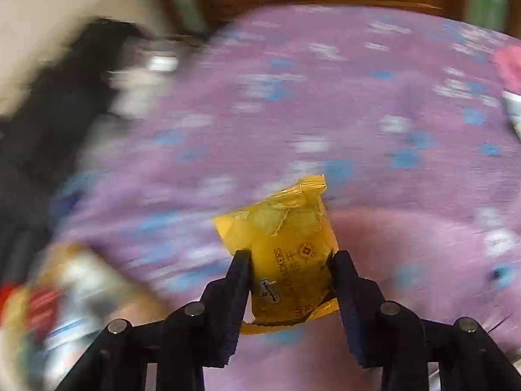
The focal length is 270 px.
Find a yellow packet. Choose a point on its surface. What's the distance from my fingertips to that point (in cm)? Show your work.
Where the fingertips would meet: at (294, 261), depth ≈ 12.9 cm
Yellow packet: at (285, 229), depth ≈ 12.5 cm
Forward = object depth - fingertip depth = 12.5 - 12.9 = -0.4 cm
Right of the fingertips ≈ -0.5 cm
Down from the fingertips ≈ -1.7 cm
Straight-line distance = sqrt(forward^2 + right^2 + down^2) = sqrt((-0.4)^2 + (-0.5)^2 + (-1.7)^2) = 1.8 cm
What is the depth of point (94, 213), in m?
0.257
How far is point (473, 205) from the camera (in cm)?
19.6
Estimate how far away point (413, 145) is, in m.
0.243
